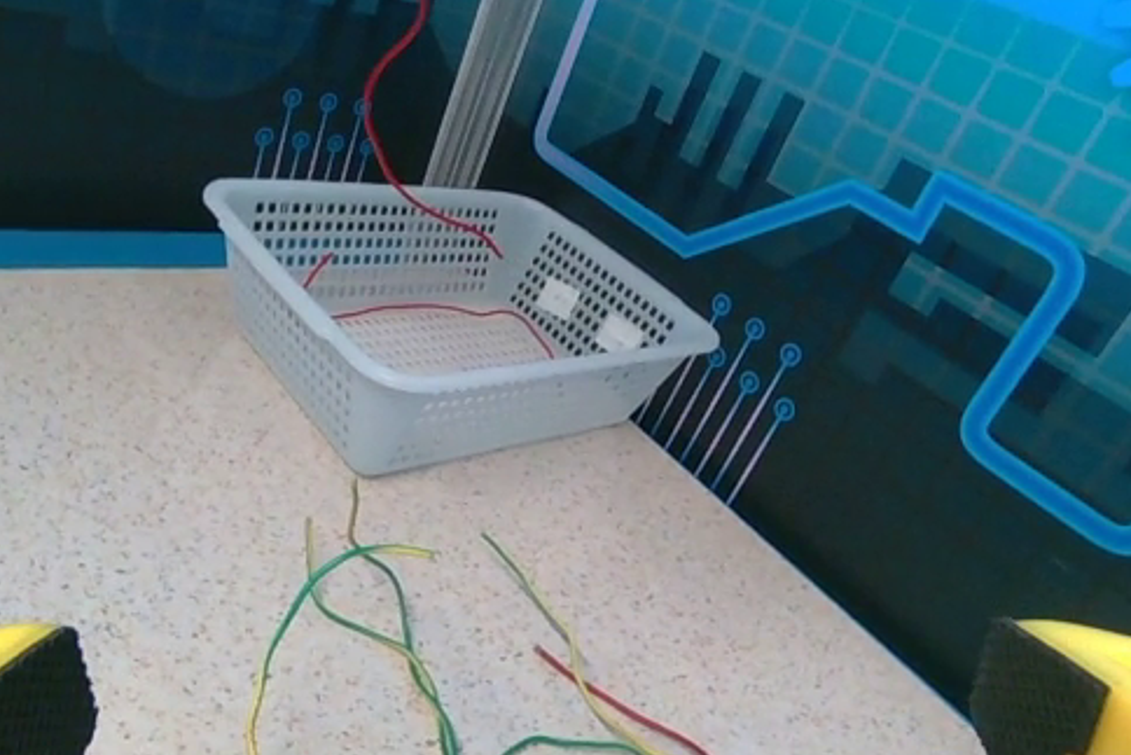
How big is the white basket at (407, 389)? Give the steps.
Physical size ≈ 36.3 cm
Edges: (244, 327), (709, 327)
Size in pixels = 709 − 244 = 465 px
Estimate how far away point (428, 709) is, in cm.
45.5
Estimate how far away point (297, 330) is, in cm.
58.3
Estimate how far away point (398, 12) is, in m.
0.83
